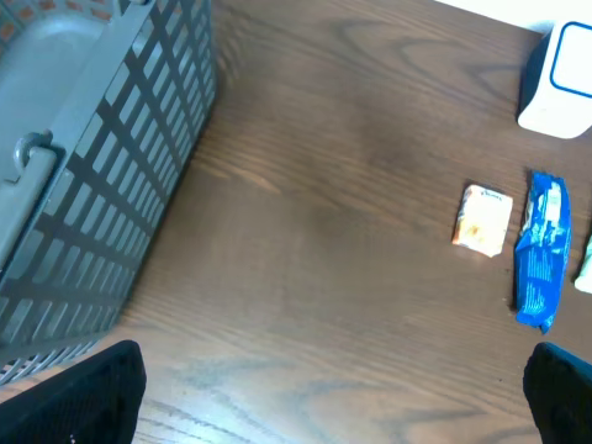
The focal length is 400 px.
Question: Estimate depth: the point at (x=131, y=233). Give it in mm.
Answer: About 360 mm from the camera.

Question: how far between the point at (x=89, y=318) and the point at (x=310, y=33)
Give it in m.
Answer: That's roughly 0.435 m.

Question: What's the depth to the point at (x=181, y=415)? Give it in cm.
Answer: 42.0 cm, roughly.

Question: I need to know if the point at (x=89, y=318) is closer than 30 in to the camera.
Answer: yes

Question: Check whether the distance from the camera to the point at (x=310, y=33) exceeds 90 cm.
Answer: no

